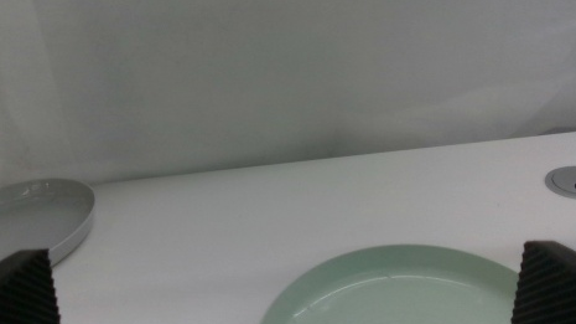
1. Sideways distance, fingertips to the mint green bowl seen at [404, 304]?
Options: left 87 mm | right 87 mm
right 87 mm
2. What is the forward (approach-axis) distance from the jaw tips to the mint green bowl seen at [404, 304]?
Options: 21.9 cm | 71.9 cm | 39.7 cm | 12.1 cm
21.9 cm
